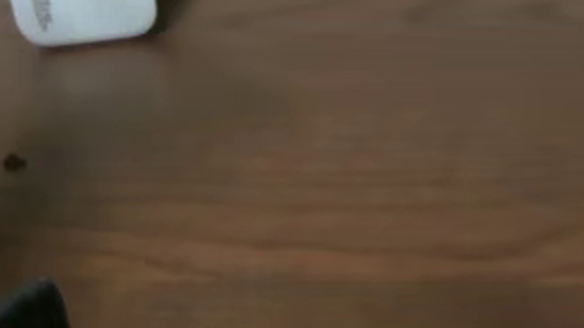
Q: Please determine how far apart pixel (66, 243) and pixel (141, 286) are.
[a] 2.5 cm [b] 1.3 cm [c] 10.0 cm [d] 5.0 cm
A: [d]
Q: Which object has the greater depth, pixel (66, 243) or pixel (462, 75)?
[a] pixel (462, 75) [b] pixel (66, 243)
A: [a]
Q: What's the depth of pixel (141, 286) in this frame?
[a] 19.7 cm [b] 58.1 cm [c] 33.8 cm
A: [c]
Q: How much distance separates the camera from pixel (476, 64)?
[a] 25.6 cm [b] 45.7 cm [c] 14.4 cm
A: [b]
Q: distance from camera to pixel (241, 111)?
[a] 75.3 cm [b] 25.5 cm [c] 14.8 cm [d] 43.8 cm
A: [d]
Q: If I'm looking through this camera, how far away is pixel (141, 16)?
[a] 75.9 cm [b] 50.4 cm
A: [b]
